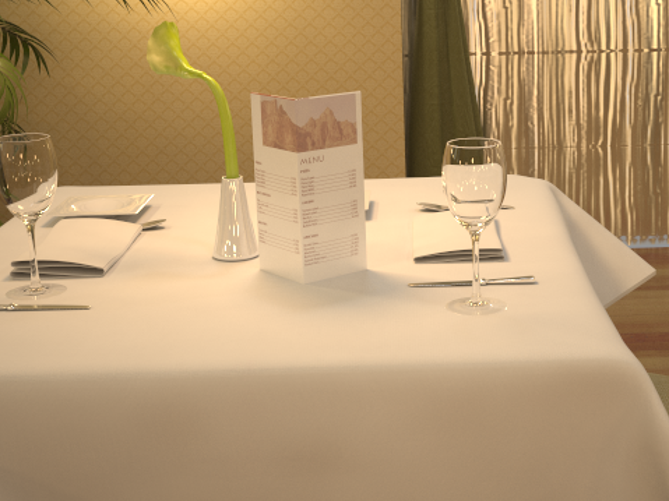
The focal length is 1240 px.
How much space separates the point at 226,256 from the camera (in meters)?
1.98

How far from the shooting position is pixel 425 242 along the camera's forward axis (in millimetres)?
2001

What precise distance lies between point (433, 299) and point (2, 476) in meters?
0.60

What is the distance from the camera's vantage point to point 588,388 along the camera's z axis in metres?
1.50

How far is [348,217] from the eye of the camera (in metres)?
1.86

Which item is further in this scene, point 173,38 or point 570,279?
point 173,38

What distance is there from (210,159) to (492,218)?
3.12m

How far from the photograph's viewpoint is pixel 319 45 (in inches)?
179

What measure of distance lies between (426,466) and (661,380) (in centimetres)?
76

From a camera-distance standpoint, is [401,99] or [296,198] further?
[401,99]

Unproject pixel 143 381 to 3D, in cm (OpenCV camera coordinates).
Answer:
(-23, 16, 153)

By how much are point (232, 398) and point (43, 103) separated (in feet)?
11.0

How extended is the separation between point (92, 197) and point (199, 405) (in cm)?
95

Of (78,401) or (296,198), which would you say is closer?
(78,401)

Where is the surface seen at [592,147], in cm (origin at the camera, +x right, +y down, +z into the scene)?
(101, -40, 475)

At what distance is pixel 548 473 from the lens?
5.04 feet

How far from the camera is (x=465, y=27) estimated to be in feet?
15.3

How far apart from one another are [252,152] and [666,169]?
161cm

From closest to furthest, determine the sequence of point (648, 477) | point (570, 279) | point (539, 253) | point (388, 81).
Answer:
point (648, 477)
point (570, 279)
point (539, 253)
point (388, 81)

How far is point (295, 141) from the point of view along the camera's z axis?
179cm

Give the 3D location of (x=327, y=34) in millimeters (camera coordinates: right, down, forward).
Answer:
(-26, -794, 4529)

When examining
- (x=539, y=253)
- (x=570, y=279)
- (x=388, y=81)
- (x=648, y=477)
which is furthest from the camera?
(x=388, y=81)

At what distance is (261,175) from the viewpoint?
1876 millimetres
